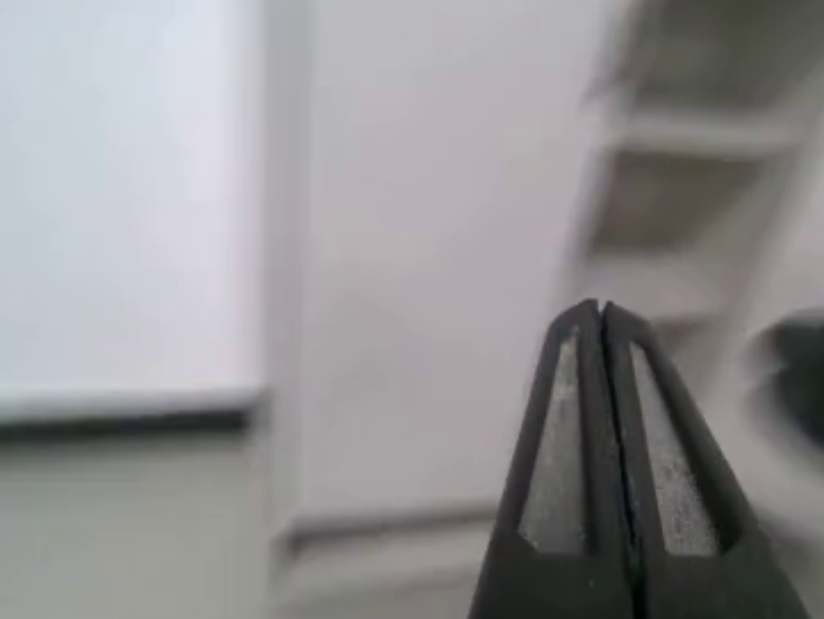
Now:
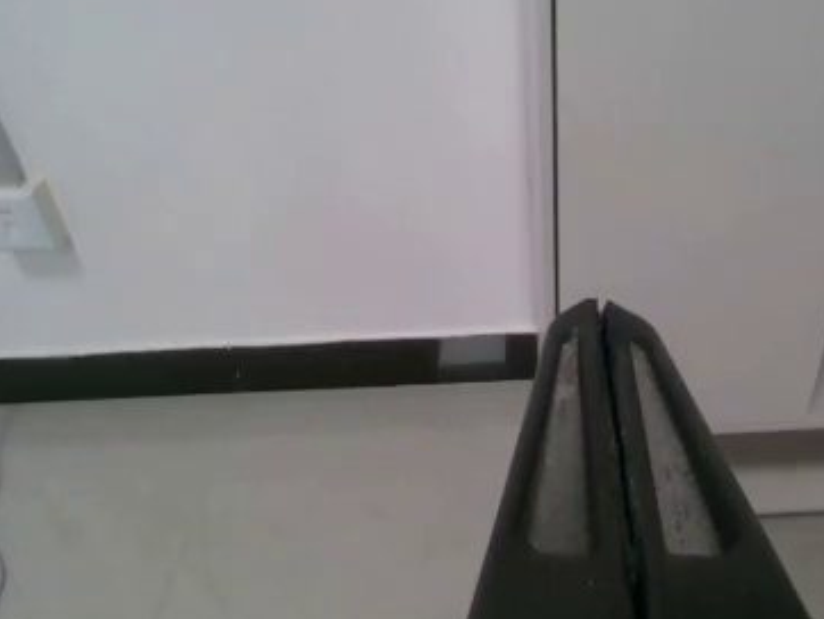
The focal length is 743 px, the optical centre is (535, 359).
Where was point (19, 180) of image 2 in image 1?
out of view
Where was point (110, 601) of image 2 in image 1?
out of view
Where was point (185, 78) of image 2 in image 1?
out of view
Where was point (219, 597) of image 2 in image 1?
out of view
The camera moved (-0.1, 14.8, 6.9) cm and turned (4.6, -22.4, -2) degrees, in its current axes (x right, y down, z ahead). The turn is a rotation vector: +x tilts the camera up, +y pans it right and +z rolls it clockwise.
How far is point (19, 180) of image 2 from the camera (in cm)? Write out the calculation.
Same point in image 1: out of view, so can't triangulate
Estimated depth ≈ 57.8 cm
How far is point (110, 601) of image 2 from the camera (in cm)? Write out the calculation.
Same point in image 1: out of view, so can't triangulate
Estimated depth ≈ 54.9 cm
